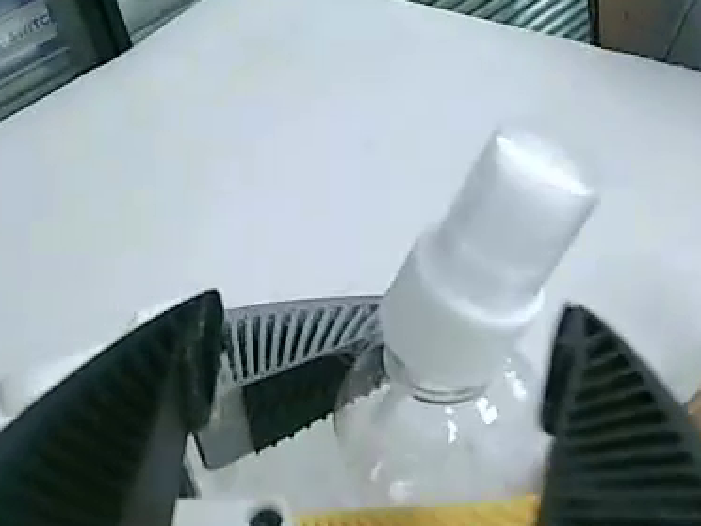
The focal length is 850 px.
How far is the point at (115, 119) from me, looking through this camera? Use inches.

24.1

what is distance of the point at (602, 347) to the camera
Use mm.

121

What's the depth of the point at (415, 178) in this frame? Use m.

0.507

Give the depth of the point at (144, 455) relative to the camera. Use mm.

100

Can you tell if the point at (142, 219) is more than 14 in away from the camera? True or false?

true

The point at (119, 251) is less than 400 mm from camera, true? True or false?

false

